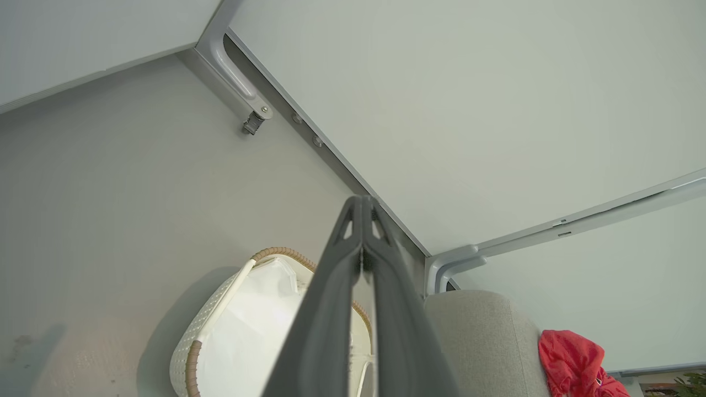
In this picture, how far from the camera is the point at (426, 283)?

0.97 m

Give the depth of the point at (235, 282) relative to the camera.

0.36 m

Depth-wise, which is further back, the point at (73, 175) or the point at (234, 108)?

The point at (234, 108)

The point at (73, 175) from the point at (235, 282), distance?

0.32 m

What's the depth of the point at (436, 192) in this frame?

0.83 m

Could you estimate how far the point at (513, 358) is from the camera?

0.55 m

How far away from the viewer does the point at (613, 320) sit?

1.00 m

